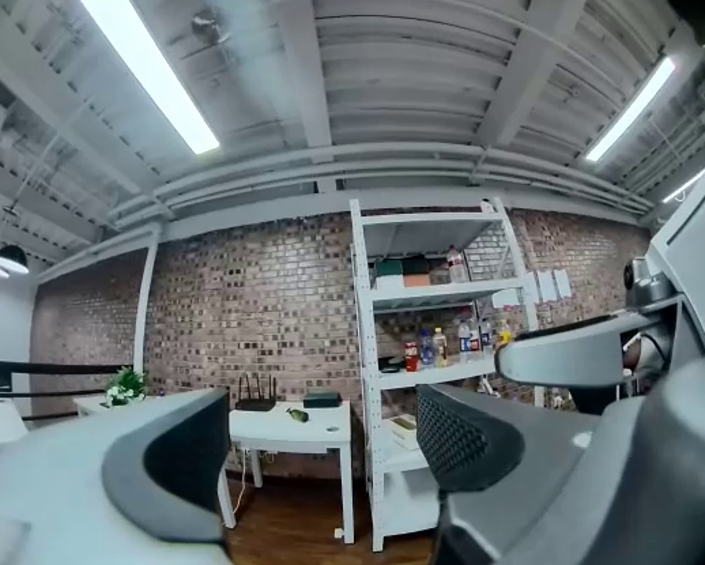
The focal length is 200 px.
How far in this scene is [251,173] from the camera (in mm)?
1728

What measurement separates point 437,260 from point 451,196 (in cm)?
78.4

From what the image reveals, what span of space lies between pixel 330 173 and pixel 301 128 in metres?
0.49

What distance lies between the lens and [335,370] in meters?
1.47

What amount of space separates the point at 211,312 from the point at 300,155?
1.53 meters

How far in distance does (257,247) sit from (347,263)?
844 millimetres

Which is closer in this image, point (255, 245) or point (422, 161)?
point (422, 161)

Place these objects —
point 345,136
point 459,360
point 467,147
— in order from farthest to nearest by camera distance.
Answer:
point 345,136 → point 467,147 → point 459,360

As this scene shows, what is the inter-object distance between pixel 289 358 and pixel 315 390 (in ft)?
1.03

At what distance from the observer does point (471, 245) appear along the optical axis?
1.78 meters

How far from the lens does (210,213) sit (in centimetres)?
186.8

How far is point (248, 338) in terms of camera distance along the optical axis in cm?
152.4

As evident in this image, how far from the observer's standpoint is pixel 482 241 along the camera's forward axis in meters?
1.80

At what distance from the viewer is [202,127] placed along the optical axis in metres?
0.83

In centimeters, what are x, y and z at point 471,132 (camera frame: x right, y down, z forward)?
(122.5, -149.8, 169.8)

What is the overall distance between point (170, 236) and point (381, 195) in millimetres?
2352

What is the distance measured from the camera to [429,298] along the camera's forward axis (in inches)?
48.43

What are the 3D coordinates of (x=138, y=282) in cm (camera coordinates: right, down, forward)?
(-244.1, -2.4, 163.9)

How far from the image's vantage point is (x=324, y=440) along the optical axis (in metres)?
0.82

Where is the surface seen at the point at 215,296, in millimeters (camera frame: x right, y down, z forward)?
(-1232, 117, 1619)

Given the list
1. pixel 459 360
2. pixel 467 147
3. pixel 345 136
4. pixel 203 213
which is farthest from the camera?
pixel 203 213

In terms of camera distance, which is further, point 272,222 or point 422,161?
point 272,222

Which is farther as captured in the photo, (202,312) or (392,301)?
(202,312)
